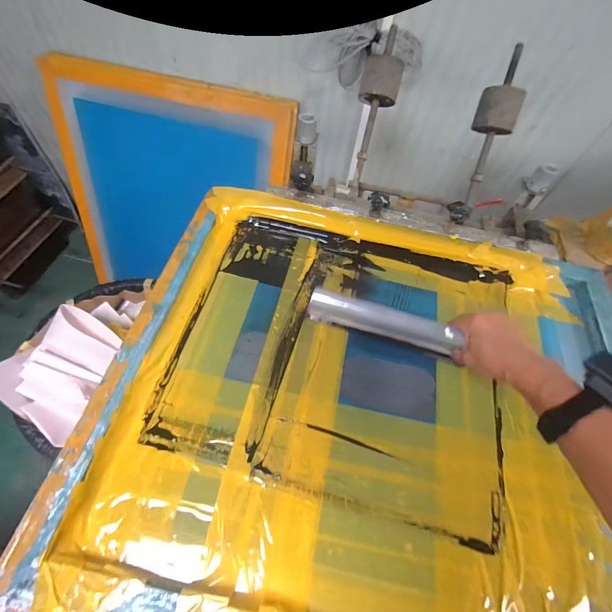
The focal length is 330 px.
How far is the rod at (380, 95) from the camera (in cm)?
70.7
